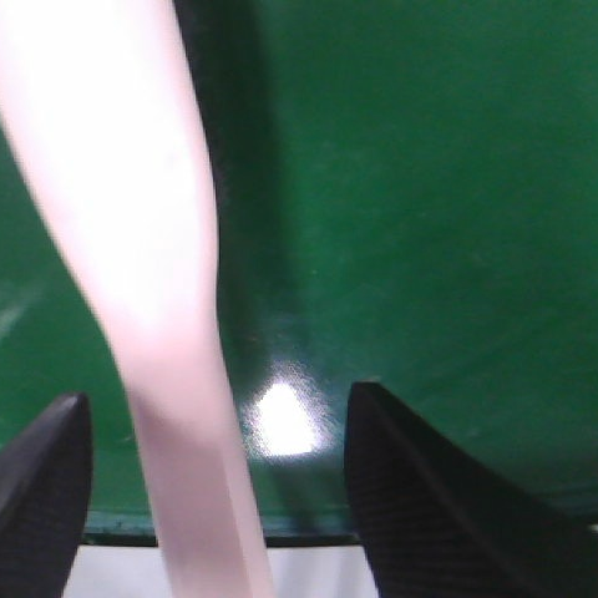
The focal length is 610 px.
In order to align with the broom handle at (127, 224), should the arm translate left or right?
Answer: left
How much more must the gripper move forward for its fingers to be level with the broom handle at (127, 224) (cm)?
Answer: 1.1 centimetres
